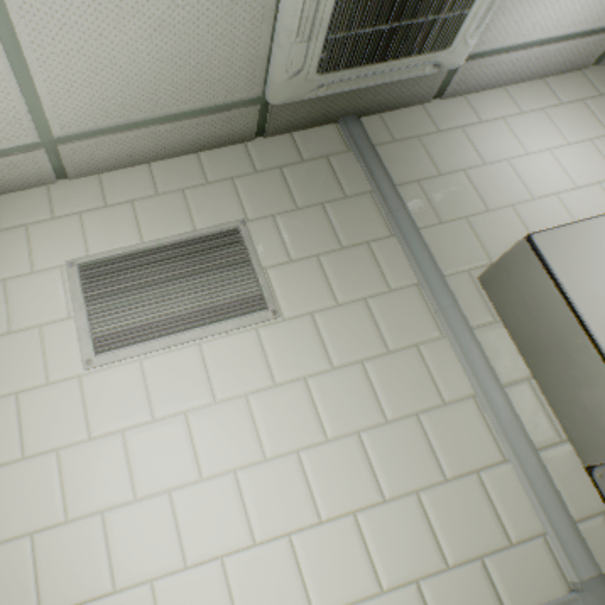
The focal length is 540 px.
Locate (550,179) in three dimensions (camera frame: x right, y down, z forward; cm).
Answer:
(120, -64, 288)

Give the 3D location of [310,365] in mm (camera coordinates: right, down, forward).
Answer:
(13, 242, 2314)

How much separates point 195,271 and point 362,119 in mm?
1247

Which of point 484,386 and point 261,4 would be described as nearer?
point 261,4

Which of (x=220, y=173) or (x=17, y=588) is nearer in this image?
(x=17, y=588)

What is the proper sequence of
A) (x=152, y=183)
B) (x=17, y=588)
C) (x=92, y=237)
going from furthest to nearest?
(x=152, y=183)
(x=92, y=237)
(x=17, y=588)

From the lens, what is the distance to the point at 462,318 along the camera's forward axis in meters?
2.47

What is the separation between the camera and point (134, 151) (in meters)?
2.39

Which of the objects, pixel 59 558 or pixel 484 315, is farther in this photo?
pixel 484 315

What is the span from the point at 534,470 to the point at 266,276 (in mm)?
1234

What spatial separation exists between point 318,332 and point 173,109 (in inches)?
45.3

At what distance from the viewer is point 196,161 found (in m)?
2.57

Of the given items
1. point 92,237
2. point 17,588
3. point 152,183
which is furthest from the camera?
point 152,183

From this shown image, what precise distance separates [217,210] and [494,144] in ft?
4.90

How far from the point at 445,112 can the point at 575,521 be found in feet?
6.27

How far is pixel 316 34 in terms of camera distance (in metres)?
2.04

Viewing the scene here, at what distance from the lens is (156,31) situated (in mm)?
1802

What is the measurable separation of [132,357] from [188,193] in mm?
822

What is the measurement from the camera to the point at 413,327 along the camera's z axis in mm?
2459

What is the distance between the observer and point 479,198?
277cm

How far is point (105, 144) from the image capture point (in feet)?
7.44

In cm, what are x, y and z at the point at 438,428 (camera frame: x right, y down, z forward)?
(50, 46, 232)

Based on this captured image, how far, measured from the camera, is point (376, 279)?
8.23 feet
